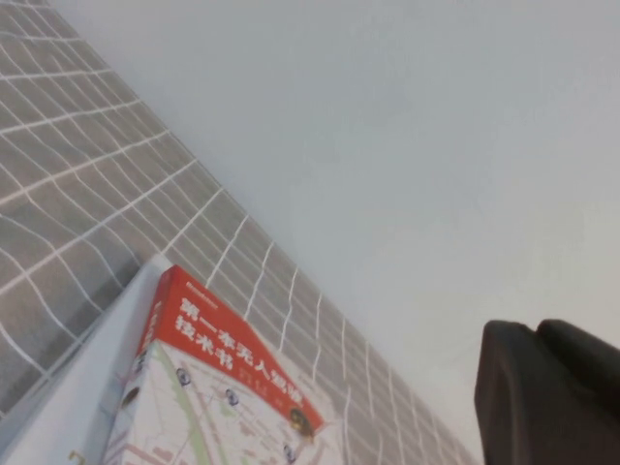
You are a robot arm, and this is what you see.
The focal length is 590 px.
the red map book at pixel [218, 354] depth beyond the spot at pixel [85, 418]	4.3 inches.
the spot at pixel [185, 133] depth beyond the spot at pixel [339, 440]	11.7 inches.
range to the spot at pixel [480, 84]	26.8 inches.
camera range to the spot at pixel [413, 216]	29.5 inches.
measured depth of the spot at pixel [324, 338]	26.4 inches.
the spot at pixel [464, 234] depth from viewpoint	29.5 inches.
distance from the red map book at pixel [218, 354] to the spot at pixel [413, 216]	16.7 inches.
